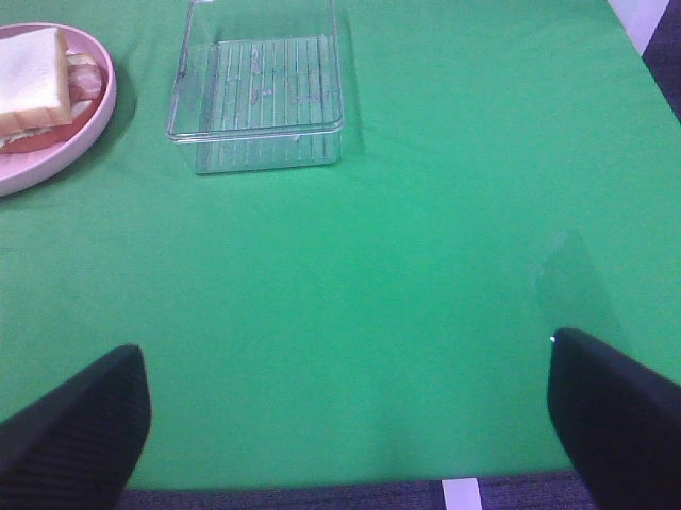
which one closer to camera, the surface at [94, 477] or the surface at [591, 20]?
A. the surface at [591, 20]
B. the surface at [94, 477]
B. the surface at [94, 477]
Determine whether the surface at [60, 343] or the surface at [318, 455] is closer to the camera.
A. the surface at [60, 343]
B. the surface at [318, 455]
B. the surface at [318, 455]
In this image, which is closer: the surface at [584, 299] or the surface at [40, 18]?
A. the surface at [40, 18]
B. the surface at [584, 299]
B. the surface at [584, 299]
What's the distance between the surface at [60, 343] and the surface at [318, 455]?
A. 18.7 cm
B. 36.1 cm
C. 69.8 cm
A. 18.7 cm
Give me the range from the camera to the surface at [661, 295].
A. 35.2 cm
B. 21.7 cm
A. 35.2 cm
